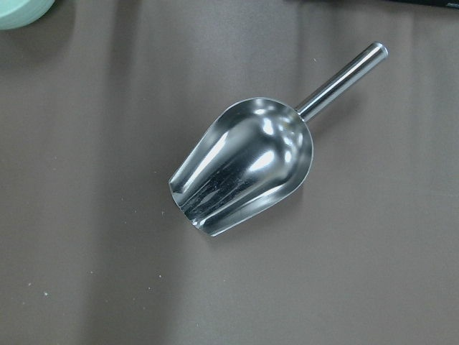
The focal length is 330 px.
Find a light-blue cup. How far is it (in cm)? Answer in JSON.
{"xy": [18, 14], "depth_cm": 30.6}
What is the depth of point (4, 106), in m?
0.347
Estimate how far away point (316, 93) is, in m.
0.300
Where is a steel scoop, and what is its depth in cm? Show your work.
Pixel: (251, 159)
Edge pixels: (184, 213), (384, 46)
Size in pixels = sqrt((384 - 184)**2 + (213 - 46)**2) = 261 px
Real size ~ 23.6 cm
Distance from the camera = focal length * real size / size in pixels = 330 * 23.6 / 261 = 29.8 cm
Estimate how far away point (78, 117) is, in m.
0.345
